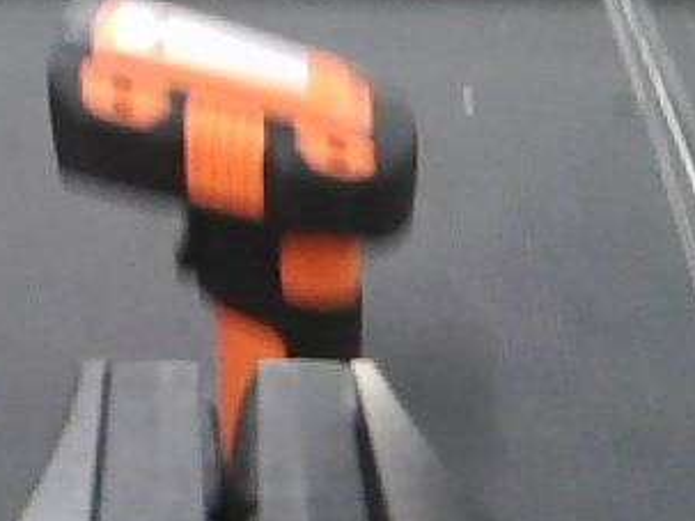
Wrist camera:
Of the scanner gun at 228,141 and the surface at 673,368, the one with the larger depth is the surface at 673,368.
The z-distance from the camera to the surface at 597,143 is 63.9 centimetres.
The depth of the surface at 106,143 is 29.6 centimetres.
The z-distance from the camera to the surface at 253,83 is 31.2 centimetres.
